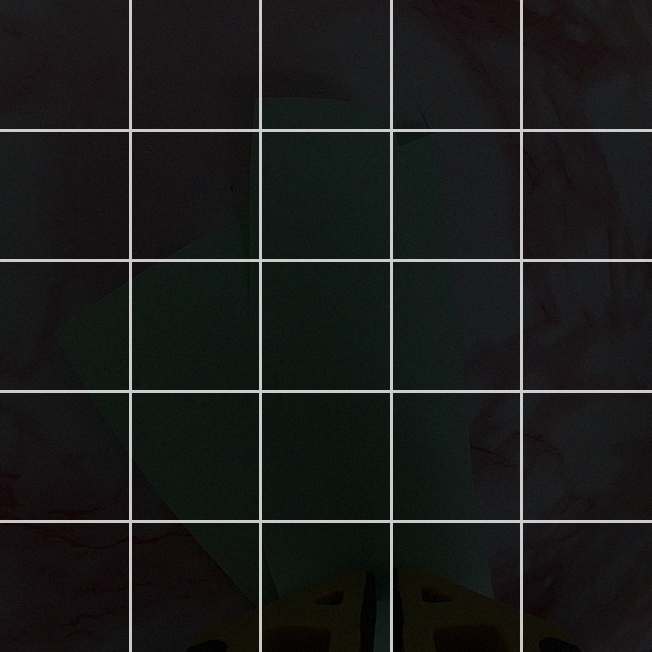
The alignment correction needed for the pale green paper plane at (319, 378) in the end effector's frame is 0.00 m left and 0.04 m up.
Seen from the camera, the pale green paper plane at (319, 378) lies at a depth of 0.08 m.
